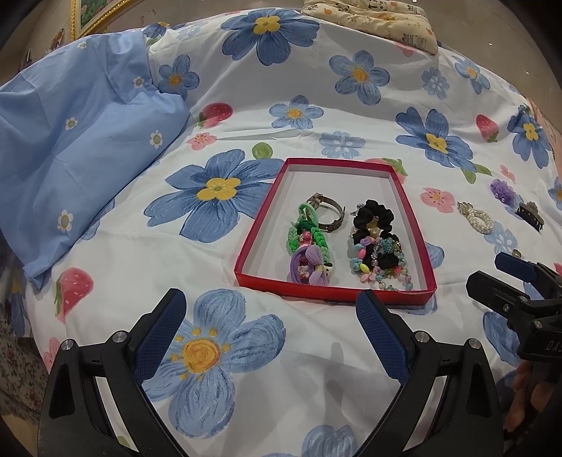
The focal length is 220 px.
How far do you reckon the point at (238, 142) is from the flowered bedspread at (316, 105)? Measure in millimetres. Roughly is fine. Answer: 245 mm
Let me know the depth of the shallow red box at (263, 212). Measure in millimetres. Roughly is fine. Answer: 298 mm
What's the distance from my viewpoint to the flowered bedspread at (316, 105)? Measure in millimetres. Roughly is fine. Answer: 524 mm
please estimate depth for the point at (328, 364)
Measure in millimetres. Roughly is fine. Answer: 125 mm
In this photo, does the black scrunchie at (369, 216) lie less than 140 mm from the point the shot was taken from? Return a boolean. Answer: false
